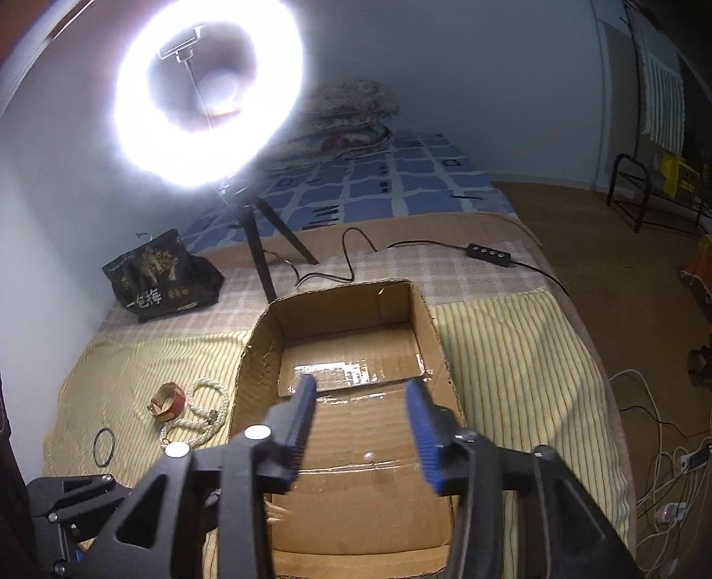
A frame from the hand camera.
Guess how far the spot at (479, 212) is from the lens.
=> I'd say 19.5 in.
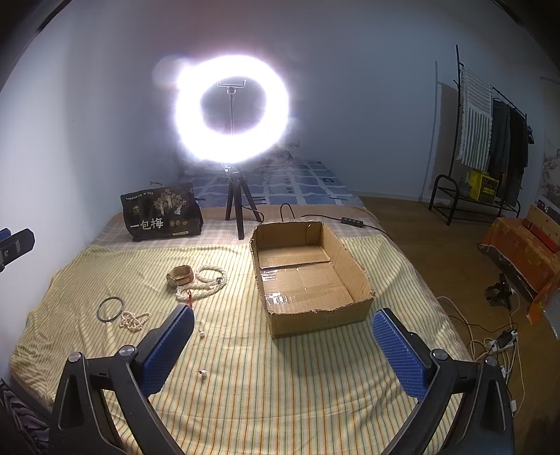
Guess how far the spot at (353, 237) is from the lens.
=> I'd say 22.6 in.
